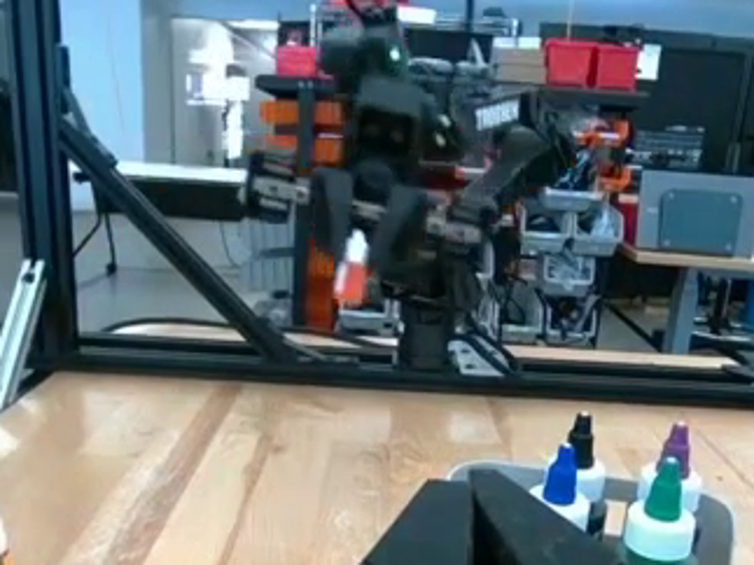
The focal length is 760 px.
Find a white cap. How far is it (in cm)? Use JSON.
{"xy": [657, 540], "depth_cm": 30.2}
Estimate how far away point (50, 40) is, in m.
0.64
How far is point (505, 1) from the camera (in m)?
4.54
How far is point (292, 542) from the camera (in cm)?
46.4
